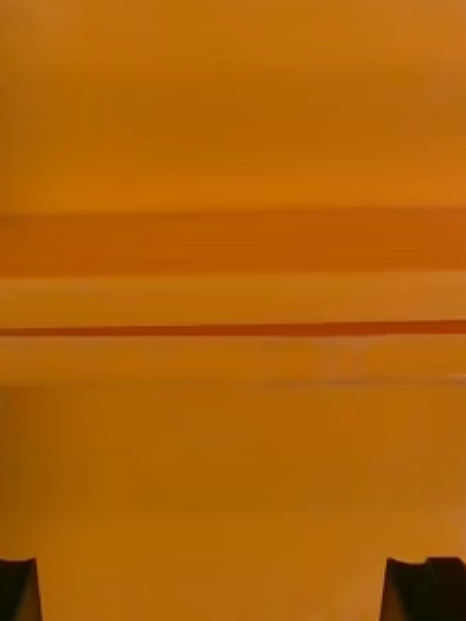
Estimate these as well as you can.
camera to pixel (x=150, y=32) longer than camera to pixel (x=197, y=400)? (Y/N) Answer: N
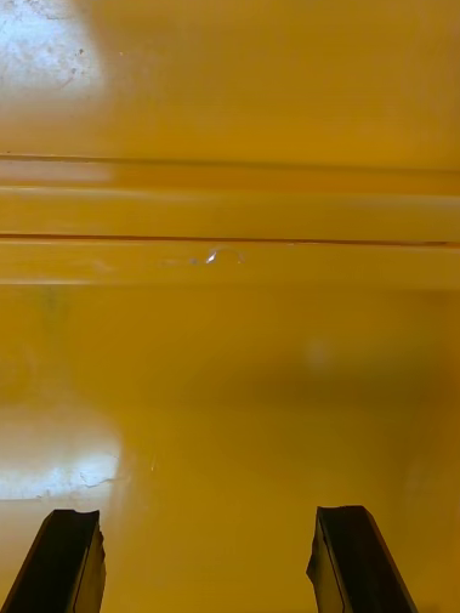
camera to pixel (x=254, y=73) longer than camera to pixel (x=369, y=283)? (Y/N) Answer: Y
